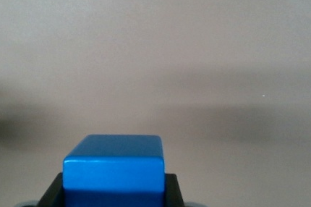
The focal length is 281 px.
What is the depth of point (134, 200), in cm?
13.4
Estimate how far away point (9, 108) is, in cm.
45.9
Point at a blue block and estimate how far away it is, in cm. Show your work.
Location: (113, 192)
Edge pixels: (64, 194), (163, 196)
Apparent size = √((163 − 64)² + (196 − 194)²) = 99 px
Actual size ≈ 4.8 cm
Distance from the camera = focal length × actual size ÷ apparent size = 281 × 4.8 ÷ 99 = 13.6 cm
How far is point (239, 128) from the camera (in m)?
0.432
